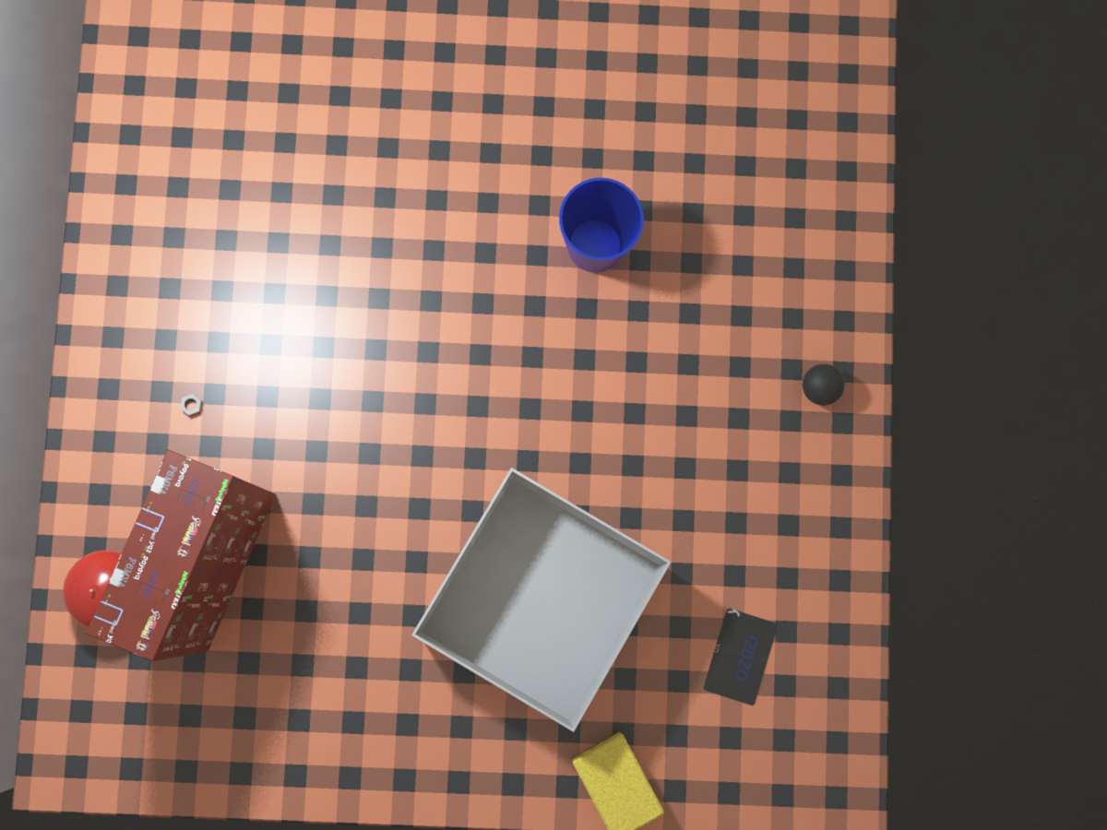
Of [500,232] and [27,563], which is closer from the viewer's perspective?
[500,232]

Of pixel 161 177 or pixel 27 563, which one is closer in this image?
pixel 161 177

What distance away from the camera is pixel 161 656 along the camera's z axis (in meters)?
1.20

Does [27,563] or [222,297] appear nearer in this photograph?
[222,297]

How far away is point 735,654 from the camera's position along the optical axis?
1.40 metres

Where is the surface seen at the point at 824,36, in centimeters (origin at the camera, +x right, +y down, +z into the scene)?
(28.9, -40.5, 148.9)

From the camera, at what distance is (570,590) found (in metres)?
1.40

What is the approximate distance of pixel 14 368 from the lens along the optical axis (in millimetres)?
1525

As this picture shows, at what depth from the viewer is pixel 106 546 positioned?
1.40 meters

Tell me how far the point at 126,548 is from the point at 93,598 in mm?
166

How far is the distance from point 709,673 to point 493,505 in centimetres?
27.6

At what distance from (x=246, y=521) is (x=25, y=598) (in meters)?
0.43

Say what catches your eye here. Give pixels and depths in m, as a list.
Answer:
- box [181,561]: 1.184 m
- nut [186,400]: 1.412 m

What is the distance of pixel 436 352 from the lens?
4.701 ft

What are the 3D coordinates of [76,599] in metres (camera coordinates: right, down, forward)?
(-0.454, 0.176, 1.324)

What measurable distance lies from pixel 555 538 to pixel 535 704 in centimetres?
17.2

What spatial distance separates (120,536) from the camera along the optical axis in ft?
4.59

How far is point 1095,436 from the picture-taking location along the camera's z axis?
2.36 metres
